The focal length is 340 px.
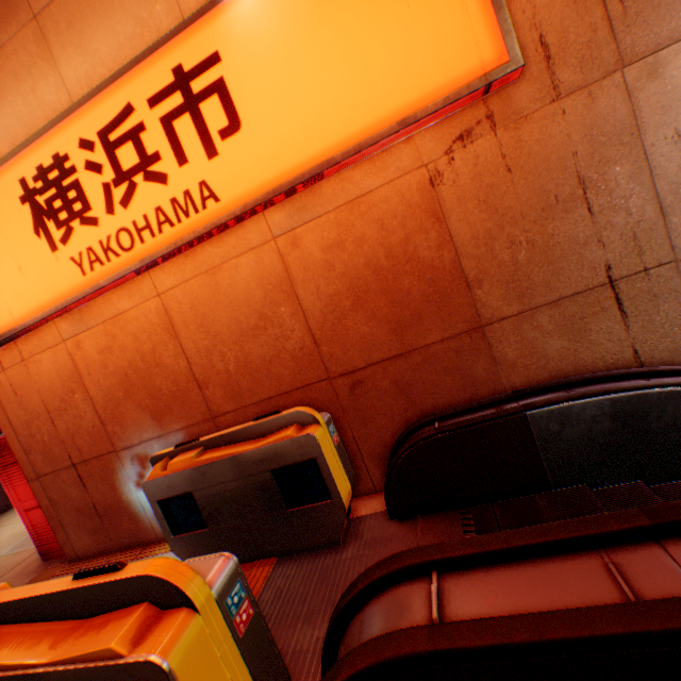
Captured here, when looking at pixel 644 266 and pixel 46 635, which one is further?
pixel 644 266

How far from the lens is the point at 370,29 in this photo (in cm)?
265

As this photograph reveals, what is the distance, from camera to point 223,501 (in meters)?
3.21

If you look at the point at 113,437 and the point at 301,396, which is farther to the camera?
the point at 113,437

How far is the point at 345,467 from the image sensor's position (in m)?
3.23

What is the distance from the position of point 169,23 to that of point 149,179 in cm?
142

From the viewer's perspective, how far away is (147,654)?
120cm

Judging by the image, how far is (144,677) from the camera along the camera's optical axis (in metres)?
1.21

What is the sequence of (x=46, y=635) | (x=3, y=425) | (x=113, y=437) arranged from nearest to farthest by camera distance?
(x=46, y=635) < (x=113, y=437) < (x=3, y=425)

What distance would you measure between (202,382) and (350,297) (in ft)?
6.38

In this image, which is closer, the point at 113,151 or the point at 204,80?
the point at 204,80

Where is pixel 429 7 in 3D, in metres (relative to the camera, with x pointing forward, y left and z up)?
(2.54, -0.66, 2.48)

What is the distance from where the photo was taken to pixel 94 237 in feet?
11.7

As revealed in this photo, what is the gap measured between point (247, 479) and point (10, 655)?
1.75 meters

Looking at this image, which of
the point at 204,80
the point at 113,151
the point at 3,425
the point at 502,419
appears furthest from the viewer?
the point at 3,425

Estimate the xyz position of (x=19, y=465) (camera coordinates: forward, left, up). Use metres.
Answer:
(4.98, 4.70, -1.83)

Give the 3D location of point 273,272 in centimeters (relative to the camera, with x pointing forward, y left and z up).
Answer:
(340, 66, 67)

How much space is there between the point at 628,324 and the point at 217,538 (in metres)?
4.15

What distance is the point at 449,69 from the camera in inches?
102

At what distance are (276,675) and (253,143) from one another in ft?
12.0

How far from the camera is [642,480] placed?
2523 mm

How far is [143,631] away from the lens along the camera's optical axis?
1.31 m

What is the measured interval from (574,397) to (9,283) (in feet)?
19.1
